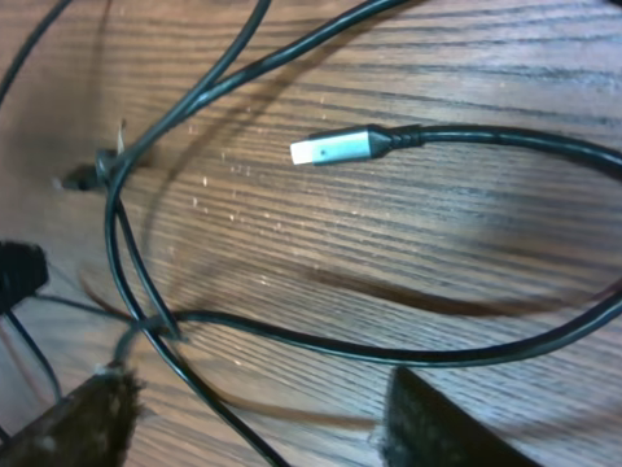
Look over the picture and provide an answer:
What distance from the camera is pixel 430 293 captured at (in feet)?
0.466

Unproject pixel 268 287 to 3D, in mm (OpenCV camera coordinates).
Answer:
(-17, 22, 169)

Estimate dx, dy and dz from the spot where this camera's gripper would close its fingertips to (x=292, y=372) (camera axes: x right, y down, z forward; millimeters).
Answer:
(2, 23, 77)

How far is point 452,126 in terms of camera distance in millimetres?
130

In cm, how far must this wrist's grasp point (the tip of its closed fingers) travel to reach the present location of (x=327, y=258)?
6.9

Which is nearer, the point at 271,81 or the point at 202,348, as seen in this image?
the point at 271,81

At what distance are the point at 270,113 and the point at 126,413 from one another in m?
0.112

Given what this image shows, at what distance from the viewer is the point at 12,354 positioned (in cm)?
27.4

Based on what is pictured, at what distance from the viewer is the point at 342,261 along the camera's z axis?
0.154m

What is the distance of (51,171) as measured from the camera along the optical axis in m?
0.221

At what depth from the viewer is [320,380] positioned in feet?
0.546

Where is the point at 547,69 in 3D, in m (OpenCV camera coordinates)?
(0.063, -0.044, 0.119)

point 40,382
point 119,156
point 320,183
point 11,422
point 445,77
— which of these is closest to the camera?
point 445,77

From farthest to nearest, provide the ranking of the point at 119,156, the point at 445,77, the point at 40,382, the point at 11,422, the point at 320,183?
the point at 11,422 → the point at 40,382 → the point at 119,156 → the point at 320,183 → the point at 445,77

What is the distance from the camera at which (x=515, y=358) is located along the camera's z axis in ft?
0.434

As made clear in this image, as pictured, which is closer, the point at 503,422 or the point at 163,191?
the point at 503,422

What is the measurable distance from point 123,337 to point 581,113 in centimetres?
21.3

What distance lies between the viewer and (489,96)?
12.5 centimetres

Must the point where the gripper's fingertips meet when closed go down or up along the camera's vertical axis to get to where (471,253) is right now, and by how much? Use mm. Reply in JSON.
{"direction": "up", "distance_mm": 28}

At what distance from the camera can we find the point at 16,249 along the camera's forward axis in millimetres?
153

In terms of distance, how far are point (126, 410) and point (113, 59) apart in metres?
0.166

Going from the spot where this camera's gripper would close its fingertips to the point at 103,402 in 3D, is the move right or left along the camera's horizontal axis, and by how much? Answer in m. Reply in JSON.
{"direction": "left", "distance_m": 0.027}

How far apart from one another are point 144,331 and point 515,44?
0.188 meters

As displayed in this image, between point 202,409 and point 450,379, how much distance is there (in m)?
0.118

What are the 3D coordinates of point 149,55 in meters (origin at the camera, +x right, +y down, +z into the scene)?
(-0.071, -0.078, 0.176)

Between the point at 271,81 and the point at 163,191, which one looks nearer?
the point at 271,81

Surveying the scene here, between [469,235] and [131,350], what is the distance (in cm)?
17.6
